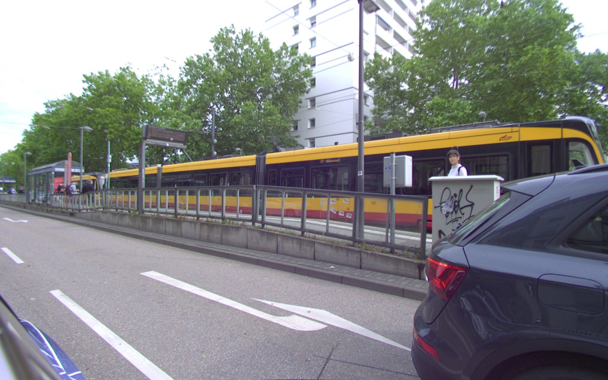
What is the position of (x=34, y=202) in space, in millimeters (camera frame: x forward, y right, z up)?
(24406, -20410, -1051)

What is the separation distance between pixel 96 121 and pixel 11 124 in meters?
8.27

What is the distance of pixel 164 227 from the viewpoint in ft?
32.2

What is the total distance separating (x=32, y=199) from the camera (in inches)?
984

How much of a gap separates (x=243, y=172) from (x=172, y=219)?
293 inches

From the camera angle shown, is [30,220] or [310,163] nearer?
[310,163]

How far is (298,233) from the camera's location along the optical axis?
21.2ft

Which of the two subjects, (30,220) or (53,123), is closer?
(30,220)

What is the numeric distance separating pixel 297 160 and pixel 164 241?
7.00m

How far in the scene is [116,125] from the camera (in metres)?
43.5

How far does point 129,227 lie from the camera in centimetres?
1169

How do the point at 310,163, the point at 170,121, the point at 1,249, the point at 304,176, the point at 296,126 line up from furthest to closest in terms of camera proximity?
1. the point at 296,126
2. the point at 170,121
3. the point at 304,176
4. the point at 310,163
5. the point at 1,249

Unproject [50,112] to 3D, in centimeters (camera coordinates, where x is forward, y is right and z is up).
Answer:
(5025, -3960, 1182)

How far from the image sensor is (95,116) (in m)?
41.2

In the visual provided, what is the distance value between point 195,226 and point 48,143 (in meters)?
64.9

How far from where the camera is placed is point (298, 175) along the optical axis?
55.8ft

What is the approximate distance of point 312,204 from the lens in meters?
13.5

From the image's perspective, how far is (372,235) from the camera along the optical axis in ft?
21.1

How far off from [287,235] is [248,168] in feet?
33.8

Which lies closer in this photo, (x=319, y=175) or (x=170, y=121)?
(x=319, y=175)

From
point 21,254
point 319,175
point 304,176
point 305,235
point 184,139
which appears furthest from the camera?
point 304,176

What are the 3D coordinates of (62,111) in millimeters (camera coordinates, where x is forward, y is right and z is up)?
(51168, -38404, 12210)

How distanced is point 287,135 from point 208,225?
129ft
